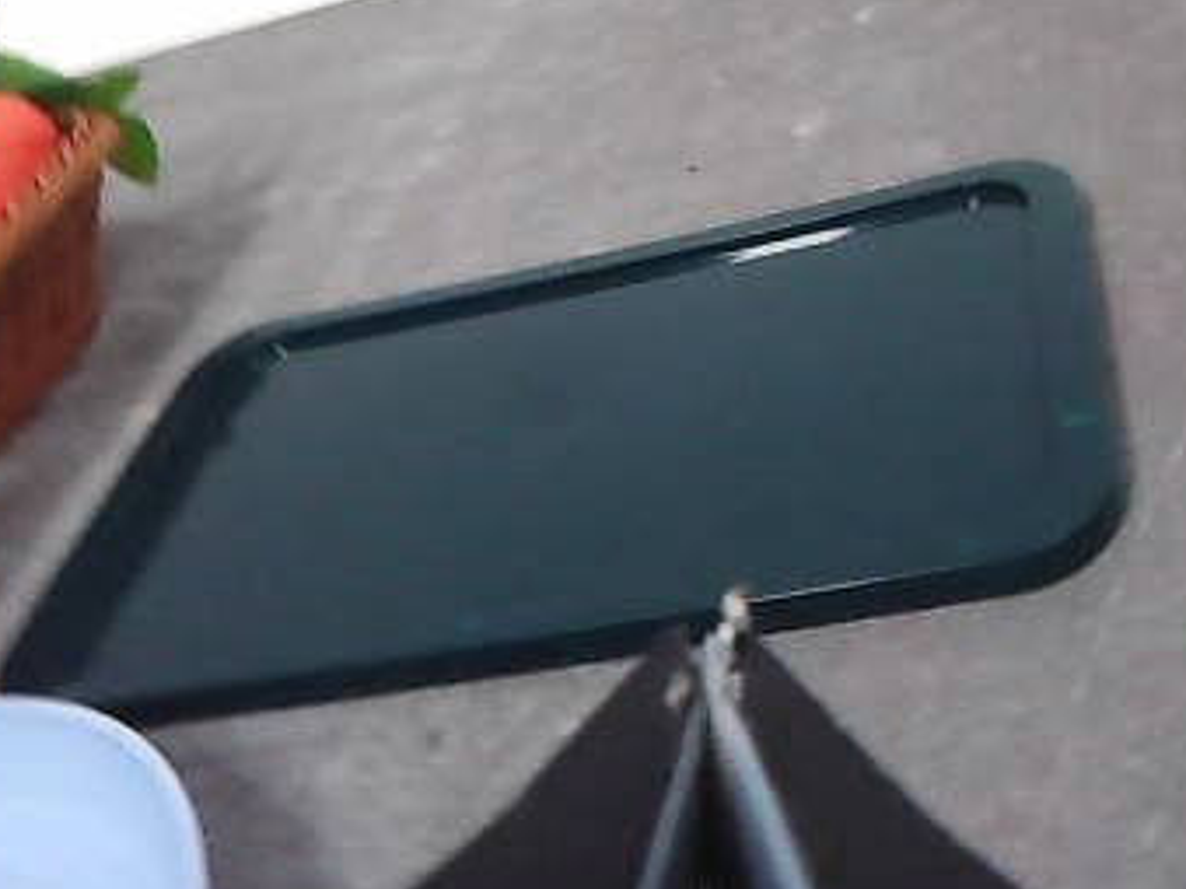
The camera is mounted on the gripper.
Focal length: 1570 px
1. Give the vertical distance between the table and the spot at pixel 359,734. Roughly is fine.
0 cm
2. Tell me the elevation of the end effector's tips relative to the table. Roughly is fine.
12 cm
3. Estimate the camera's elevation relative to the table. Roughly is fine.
21 cm
